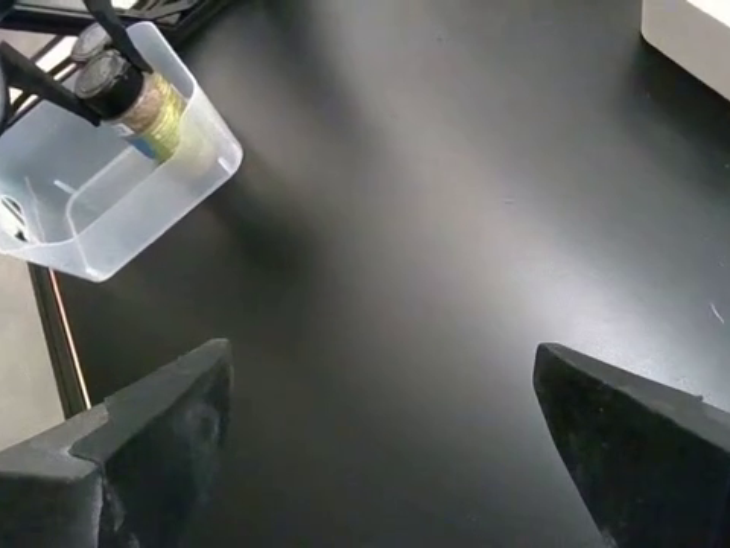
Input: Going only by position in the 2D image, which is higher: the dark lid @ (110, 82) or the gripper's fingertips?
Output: The dark lid @ (110, 82) is higher in the 2D image.
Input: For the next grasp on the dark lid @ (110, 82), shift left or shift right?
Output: For the dark lid @ (110, 82), it's left.
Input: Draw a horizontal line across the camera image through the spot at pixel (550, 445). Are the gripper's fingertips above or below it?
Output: In the camera image, the gripper's fingertips are above the spot at pixel (550, 445).
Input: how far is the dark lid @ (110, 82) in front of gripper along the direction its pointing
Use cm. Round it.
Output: The dark lid @ (110, 82) is 26 cm ahead.
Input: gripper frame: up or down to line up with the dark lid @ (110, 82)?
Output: Move the gripper up.
